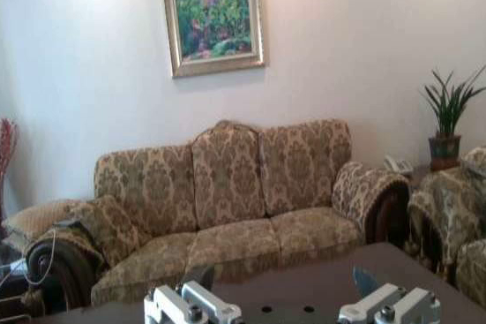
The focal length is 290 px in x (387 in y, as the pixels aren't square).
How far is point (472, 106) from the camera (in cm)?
284.2
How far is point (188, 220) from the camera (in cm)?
224.1
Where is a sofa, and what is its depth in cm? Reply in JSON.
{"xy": [237, 209], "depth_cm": 227.5}
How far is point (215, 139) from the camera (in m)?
2.328
